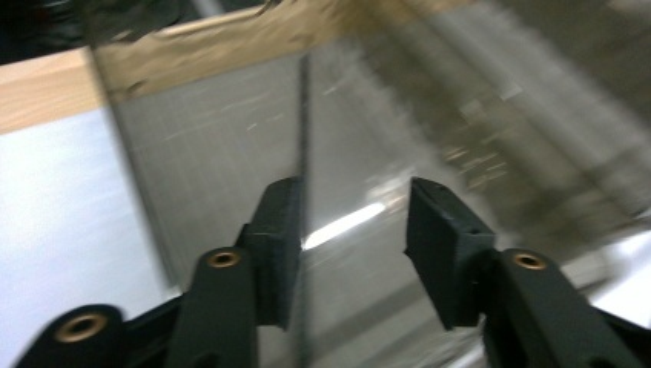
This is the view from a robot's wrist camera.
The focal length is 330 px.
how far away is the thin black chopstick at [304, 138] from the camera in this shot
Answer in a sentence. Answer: Seen from the camera, the thin black chopstick at [304, 138] lies at a depth of 0.238 meters.
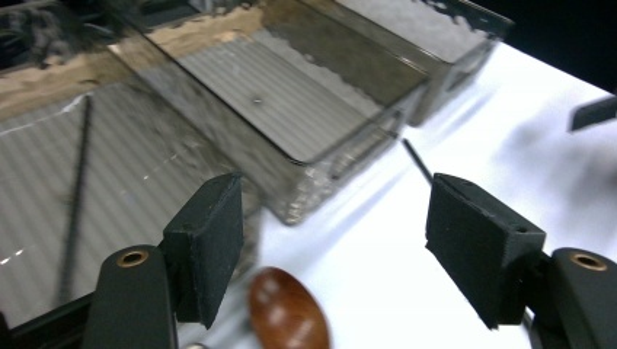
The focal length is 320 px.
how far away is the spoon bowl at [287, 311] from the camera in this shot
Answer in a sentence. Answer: Seen from the camera, the spoon bowl at [287, 311] lies at a depth of 0.190 meters.
